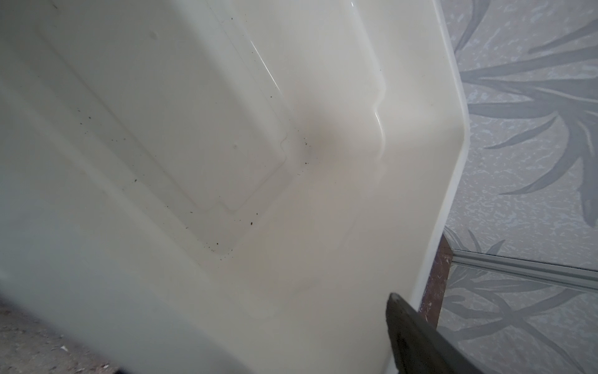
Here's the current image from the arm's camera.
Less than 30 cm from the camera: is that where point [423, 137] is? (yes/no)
Yes
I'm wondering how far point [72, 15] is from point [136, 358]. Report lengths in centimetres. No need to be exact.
23 cm
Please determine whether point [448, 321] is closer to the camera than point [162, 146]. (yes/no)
No
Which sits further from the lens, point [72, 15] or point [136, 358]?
Point [72, 15]
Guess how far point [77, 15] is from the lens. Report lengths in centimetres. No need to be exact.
16 cm
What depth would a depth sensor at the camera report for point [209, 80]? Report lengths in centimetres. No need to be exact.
22 cm
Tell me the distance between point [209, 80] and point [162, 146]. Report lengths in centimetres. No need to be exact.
8 cm
